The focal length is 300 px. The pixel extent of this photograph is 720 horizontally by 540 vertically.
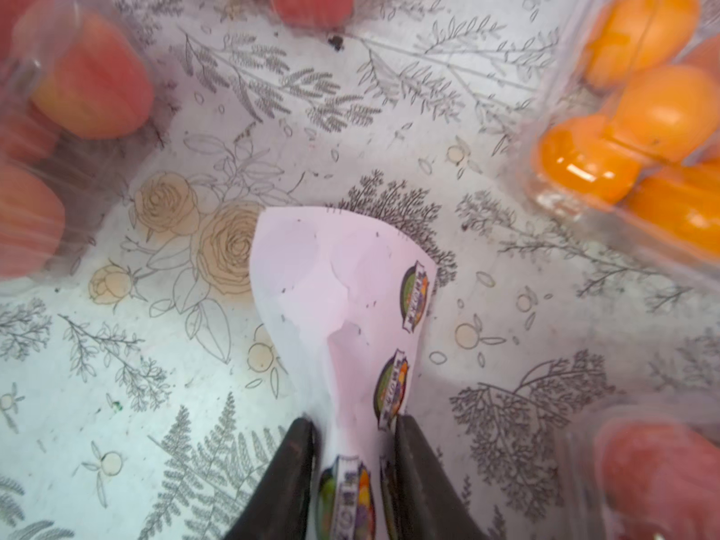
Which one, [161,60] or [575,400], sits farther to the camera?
[161,60]

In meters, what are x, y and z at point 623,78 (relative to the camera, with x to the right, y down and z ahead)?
(0.098, -0.067, 0.114)

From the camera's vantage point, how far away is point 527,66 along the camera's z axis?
0.462 ft

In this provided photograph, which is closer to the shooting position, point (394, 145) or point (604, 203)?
point (604, 203)

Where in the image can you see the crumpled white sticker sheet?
(346, 304)

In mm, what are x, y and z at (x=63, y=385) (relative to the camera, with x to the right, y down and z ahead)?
(-121, 44, 120)

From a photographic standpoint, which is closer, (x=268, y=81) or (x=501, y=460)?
(x=501, y=460)

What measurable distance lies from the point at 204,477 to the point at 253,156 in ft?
0.404

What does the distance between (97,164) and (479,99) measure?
0.179 metres

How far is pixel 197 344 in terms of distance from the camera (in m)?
0.122

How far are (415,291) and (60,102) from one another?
14.3cm

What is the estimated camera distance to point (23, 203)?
0.102 metres

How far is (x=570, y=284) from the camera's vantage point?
12.2cm

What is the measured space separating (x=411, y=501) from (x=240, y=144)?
140mm

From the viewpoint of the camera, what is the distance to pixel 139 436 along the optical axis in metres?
0.116

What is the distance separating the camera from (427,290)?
12.1 cm

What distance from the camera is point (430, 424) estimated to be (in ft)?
0.375

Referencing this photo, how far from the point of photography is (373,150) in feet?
0.443
